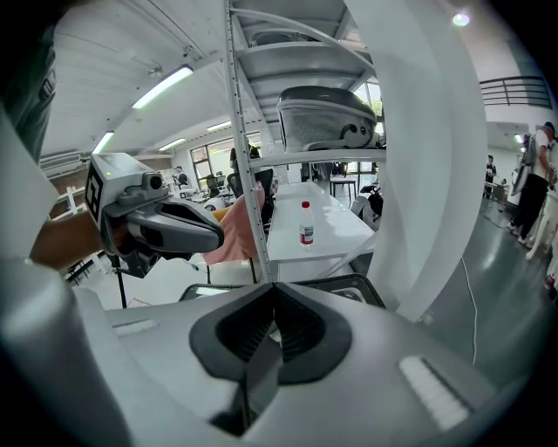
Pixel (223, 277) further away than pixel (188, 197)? No
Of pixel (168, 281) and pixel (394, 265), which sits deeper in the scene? Pixel (168, 281)
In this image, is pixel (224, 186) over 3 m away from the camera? Yes
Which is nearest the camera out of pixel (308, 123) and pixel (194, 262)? Pixel (308, 123)
